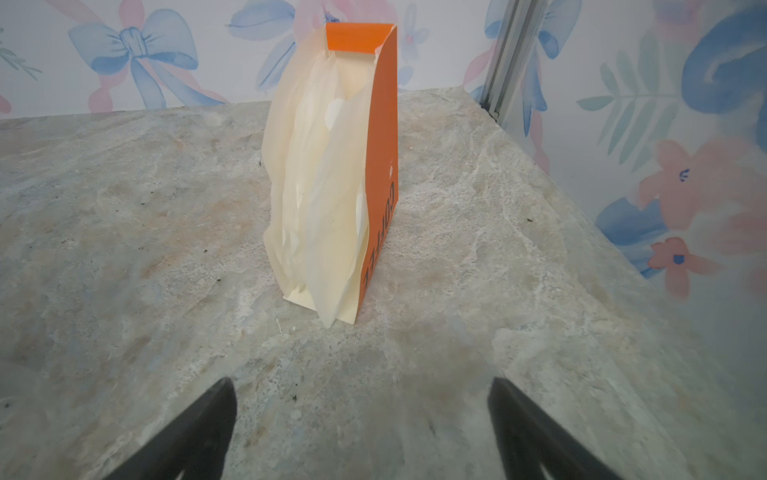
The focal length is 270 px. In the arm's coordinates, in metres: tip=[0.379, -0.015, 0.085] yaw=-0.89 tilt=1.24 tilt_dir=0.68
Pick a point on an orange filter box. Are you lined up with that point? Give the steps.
Orange filter box: at (332, 166)
Going straight down, the gripper lands at: (360, 436)
Offset right in the image ≈ -0.014 m
Offset up in the image ≈ 0.096 m
Image right, in the arm's axes = (cos(yaw), sin(yaw)) = (cos(-0.89), sin(-0.89)) = (0.629, -0.777)
Image up, in the arm's axes = (-sin(yaw), cos(yaw)) = (0.777, 0.629)
Move = offset right * image right + offset up * image up = -0.014 * (0.629, -0.777) + 0.096 * (0.777, 0.629) = (0.066, 0.071) m
New position = tip + move = (0.379, -0.015) + (0.066, 0.071) = (0.445, 0.056) m
Distance to move = sqrt(0.066^2 + 0.071^2) = 0.097 m
Lined up (within 0.02 m)? 0.097 >= 0.02, so no
